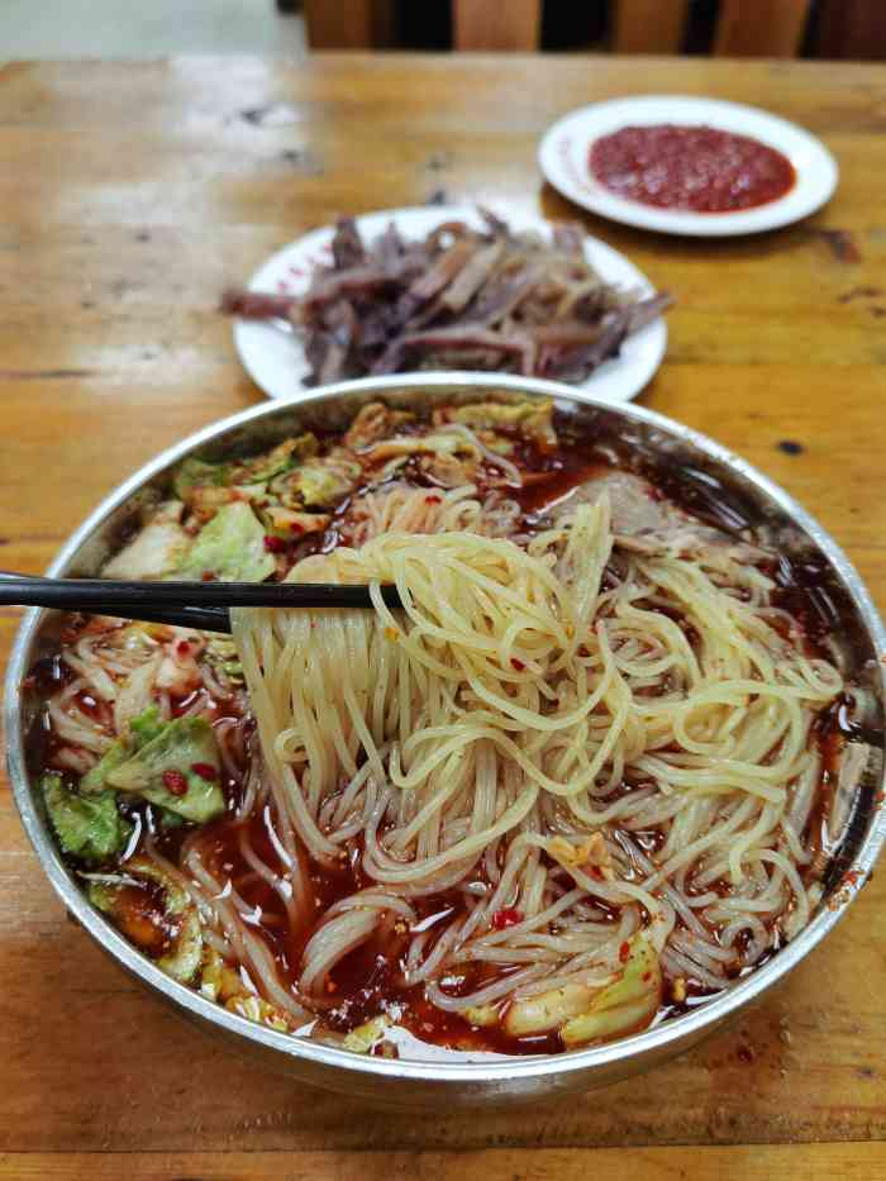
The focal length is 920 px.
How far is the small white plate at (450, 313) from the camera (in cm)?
43.9
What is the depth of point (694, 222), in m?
0.53
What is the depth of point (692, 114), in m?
0.53
